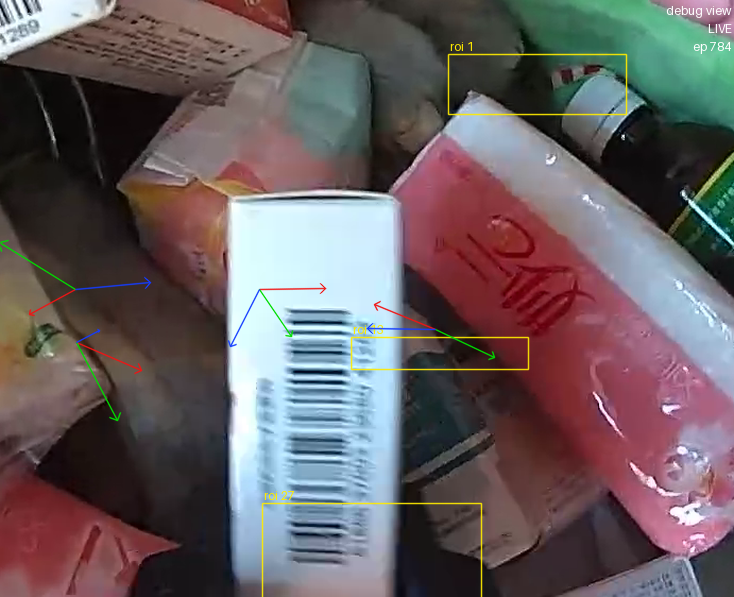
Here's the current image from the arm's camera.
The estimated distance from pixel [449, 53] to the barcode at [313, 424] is 16 centimetres.
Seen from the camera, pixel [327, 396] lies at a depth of 8 centimetres.
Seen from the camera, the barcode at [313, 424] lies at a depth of 8 centimetres.
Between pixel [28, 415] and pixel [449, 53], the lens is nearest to pixel [28, 415].
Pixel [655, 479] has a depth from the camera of 13 centimetres.
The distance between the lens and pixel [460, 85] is 21 centimetres.
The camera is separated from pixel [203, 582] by 8 centimetres.
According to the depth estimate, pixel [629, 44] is 18 centimetres from the camera.
